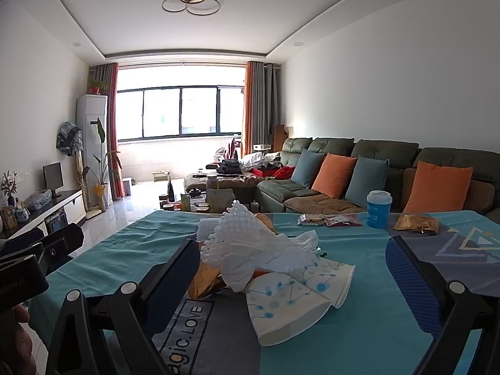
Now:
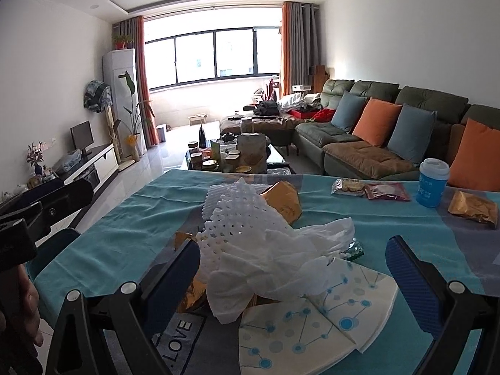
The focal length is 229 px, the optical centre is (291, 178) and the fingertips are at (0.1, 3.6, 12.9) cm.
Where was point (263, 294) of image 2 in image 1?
[262, 265]
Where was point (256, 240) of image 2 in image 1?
[251, 238]
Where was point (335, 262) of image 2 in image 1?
[306, 251]
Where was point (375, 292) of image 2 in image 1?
[338, 271]
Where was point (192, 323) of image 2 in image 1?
[202, 307]
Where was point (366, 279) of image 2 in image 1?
[330, 266]
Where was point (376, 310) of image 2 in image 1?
[341, 279]
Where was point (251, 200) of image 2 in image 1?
[245, 215]
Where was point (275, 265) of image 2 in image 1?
[267, 246]
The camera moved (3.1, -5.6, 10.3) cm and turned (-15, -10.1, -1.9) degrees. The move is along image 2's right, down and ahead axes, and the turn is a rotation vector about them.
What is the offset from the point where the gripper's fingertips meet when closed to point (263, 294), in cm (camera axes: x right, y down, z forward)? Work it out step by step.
Match in image 1: (262, 265)
Lens distortion: large, but it mostly cancels out here
Without the rotation = (262, 265) rotated by (15, 10.1, 1.9) degrees = (302, 201)
Parallax in y = 201 − 294 = -93 px
Pixels from centre = 201 − 178 = 23 px
Depth = (focal length × move down − pixels from centre × move ahead) / parallax = (229 × (-5.6) − 23 × 10.3) / (-93) = (-1282.4 − 236.9) / (-93) = -1519.3 / (-93) = 16.3 cm
Right of the camera ≈ -2.2 cm
Down from the camera ≈ 9.2 cm
Offset = (right, down, depth) − fingertips = (-2.2, 9.2, 16.3) − (0.1, 3.6, 12.9) = (-2.3, 5.6, 3.4) cm
Between the fingers? no
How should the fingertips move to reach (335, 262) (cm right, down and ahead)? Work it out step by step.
Match in image 1: (306, 251)
Lens distortion: small
Without the rotation = (306, 251) rotated by (15, 10.1, 1.9) degrees = (345, 191)
Parallax in y = 191 − 262 = -71 px
Pixels from centre = 191 − 178 = 13 px
Depth = (focal length × move down − pixels from centre × move ahead) / parallax = (229 × (-5.6) − 13 × 10.3) / (-71) = (-1282.4 − 133.9) / (-71) = -1416.3 / (-71) = 19.9 cm
Right of the camera ≈ 4.0 cm
Down from the camera ≈ 7.8 cm
Offset = (right, down, depth) − fingertips = (4.0, 7.8, 19.9) − (0.1, 3.6, 12.9) = (3.9, 4.2, 7.0) cm
Between the fingers? no
